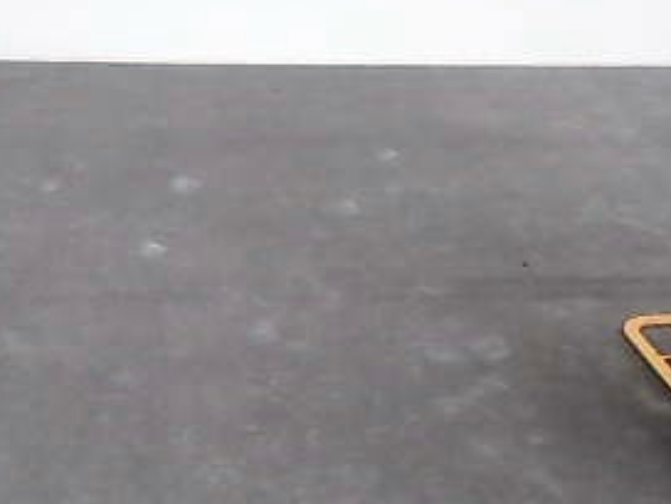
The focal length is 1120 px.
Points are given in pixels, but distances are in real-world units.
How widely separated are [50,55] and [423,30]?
23.5 cm

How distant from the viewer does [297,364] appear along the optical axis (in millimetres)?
402

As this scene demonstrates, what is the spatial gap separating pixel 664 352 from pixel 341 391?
0.419 feet

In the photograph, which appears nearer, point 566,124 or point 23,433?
point 23,433

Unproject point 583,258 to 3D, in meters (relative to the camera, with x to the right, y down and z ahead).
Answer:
(0.107, 0.003, 0.500)

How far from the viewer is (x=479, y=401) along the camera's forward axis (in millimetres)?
390

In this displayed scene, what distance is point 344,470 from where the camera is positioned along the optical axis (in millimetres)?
347

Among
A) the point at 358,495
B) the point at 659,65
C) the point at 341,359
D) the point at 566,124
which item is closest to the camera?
the point at 358,495

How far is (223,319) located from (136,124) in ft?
0.731

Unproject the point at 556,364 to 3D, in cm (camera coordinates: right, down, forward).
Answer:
(8.1, 4.1, 41.7)

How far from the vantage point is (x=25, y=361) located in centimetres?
38.7

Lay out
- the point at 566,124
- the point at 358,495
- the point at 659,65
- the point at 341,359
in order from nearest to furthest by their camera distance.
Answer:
the point at 358,495 < the point at 341,359 < the point at 566,124 < the point at 659,65

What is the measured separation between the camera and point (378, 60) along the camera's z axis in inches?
28.88

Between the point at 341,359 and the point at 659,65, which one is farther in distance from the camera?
the point at 659,65

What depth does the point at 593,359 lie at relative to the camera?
1.383 ft

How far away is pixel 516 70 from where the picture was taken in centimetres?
74.9

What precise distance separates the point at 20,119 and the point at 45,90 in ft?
0.172

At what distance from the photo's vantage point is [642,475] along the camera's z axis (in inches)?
14.15

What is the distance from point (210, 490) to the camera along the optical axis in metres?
0.332

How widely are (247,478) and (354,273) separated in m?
0.149

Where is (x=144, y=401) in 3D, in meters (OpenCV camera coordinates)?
(-0.064, 0.050, 0.372)

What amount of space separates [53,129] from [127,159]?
59 millimetres
